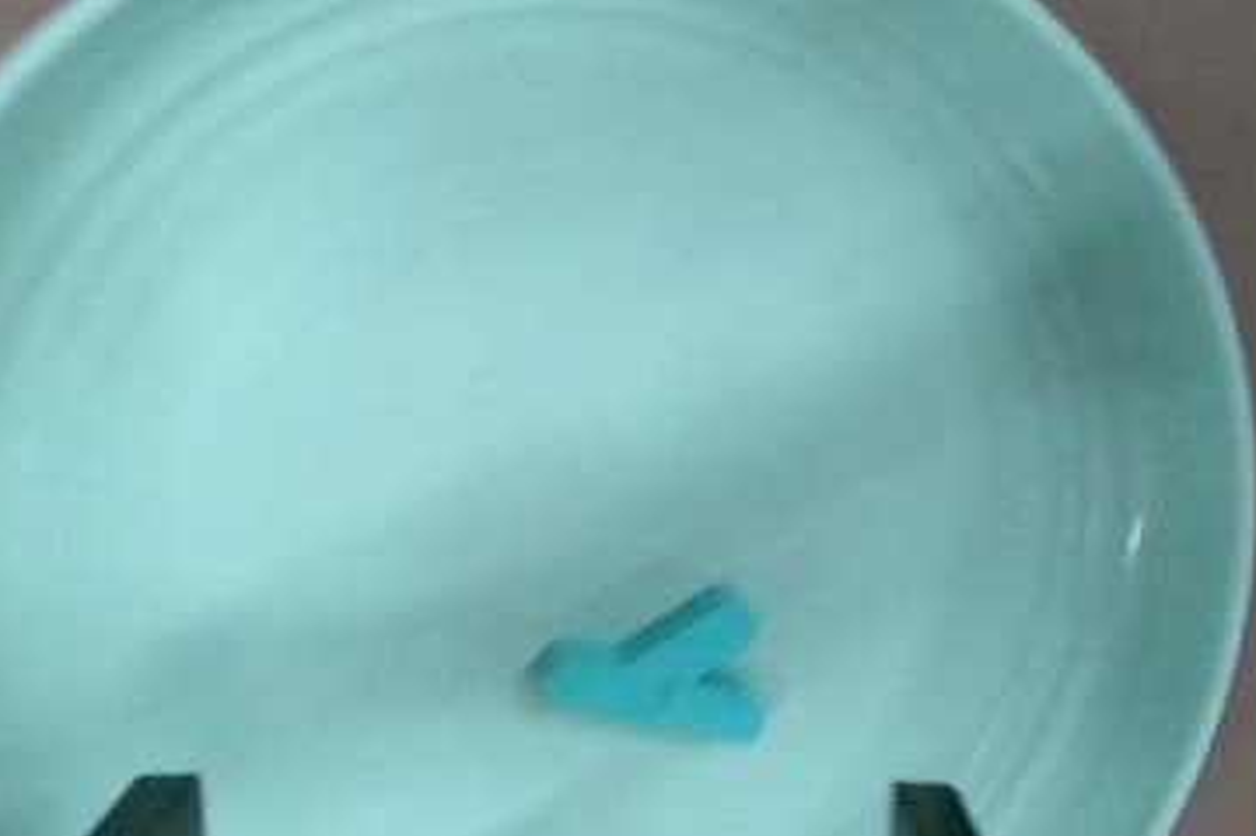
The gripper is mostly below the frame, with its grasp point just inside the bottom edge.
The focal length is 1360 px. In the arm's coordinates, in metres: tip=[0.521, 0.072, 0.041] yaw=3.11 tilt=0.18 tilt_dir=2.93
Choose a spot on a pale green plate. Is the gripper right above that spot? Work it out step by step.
Pale green plate: at (523, 236)
Spot straight below the gripper: (523, 692)
Offset right in the picture ~ 0.003 m
Offset up in the picture ~ 0.069 m
Picture right, in the arm's axes = (cos(yaw), sin(yaw)) = (cos(3.11), sin(3.11)) = (-1.000, 0.032)
Picture up, in the arm's axes = (-sin(yaw), cos(yaw)) = (-0.032, -1.000)
Move = offset right * picture right + offset up * picture up = 0.003 * (-1.000, 0.032) + 0.069 * (-0.032, -1.000) = (-0.005, -0.069) m
Target = tip + move = (0.521, 0.072) + (-0.005, -0.069) = (0.516, 0.003) m
Distance to move = sqrt((-0.005)**2 + (-0.069)**2) = 0.069 m
Lined up (within 0.02 m)? 0.069 >= 0.02, so no
